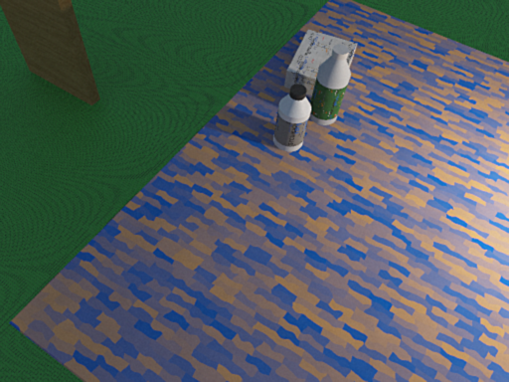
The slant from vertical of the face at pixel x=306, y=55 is 90 deg.
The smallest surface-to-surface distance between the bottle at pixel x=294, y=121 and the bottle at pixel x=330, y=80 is 5 centimetres.
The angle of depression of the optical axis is 55 deg.
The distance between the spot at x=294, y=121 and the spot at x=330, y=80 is 11 centimetres.
